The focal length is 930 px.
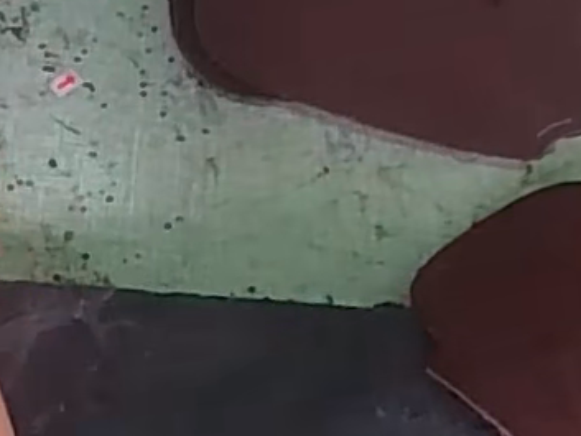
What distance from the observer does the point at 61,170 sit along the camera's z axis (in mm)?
321

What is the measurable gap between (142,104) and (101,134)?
0.77 inches

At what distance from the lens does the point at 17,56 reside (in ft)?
1.113

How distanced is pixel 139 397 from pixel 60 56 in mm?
143

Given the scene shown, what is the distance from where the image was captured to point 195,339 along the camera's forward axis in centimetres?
27.5

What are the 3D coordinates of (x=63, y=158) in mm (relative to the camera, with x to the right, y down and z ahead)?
(-81, -21, 324)

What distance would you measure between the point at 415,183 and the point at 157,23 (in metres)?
0.114

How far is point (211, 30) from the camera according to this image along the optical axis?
1.129 feet

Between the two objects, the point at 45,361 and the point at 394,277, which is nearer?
the point at 45,361

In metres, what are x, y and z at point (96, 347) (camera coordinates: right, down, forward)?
(-0.058, 0.039, 0.271)

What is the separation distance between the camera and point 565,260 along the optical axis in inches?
11.72

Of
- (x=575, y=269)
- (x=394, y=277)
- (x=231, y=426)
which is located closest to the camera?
(x=231, y=426)

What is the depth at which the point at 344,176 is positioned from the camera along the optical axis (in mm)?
337

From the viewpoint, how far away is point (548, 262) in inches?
11.69

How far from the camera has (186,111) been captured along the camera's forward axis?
339 millimetres

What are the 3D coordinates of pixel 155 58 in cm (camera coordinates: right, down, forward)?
(-5.1, -6.0, 34.7)

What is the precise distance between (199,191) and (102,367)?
0.270ft

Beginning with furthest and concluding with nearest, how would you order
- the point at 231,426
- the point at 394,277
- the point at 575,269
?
the point at 394,277, the point at 575,269, the point at 231,426

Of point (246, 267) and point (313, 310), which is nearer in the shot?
point (313, 310)

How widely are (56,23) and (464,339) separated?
0.628 ft

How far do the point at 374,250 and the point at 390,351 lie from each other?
0.172 feet

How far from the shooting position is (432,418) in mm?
275
